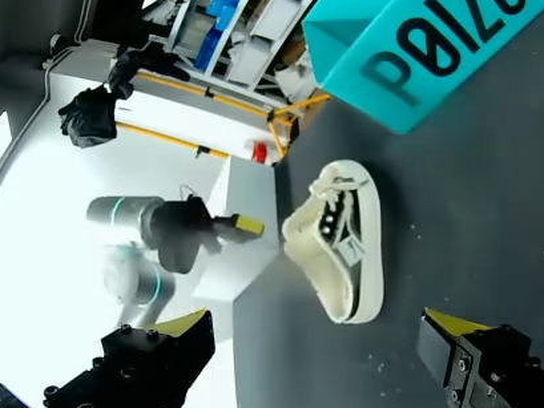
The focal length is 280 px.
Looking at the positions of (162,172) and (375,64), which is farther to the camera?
(162,172)

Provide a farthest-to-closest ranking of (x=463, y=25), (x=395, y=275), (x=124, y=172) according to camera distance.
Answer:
(x=124, y=172) → (x=395, y=275) → (x=463, y=25)

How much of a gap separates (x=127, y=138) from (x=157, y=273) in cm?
202.5

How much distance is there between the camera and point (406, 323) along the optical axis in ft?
0.95

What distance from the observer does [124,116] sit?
7.394 ft

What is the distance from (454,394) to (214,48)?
2.56m

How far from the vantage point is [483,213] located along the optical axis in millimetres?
233

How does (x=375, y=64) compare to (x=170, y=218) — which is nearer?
(x=375, y=64)

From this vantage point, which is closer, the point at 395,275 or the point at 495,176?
the point at 495,176

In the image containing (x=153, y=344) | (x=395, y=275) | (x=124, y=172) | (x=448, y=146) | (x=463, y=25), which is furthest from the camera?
(x=124, y=172)

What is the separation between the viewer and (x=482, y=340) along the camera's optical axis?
0.195 ft

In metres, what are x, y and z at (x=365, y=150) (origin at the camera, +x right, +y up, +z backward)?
(0.158, 0.093, -0.459)

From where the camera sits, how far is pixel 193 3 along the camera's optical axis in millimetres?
1926

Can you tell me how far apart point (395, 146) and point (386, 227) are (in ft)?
0.41

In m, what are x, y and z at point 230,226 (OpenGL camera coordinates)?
(-0.062, -0.033, -0.415)

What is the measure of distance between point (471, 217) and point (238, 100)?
2463 mm

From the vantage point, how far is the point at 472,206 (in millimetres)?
248

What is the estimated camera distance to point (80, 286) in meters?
1.42

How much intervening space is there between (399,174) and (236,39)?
2.22 metres

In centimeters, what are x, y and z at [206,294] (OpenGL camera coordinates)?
(-21.7, -28.6, -86.0)

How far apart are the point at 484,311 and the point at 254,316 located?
608mm

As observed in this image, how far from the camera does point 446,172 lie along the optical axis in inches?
11.48

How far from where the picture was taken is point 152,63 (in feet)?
6.16
